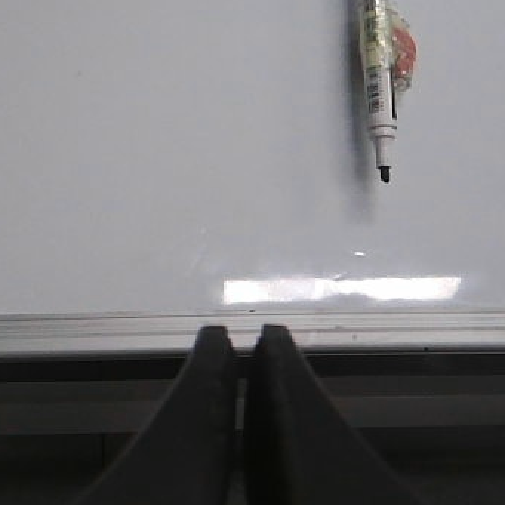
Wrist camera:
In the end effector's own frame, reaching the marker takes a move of seven centimetres to the right, zero centimetres up and twenty-six centimetres forward.
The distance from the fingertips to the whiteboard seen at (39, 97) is twenty-seven centimetres.
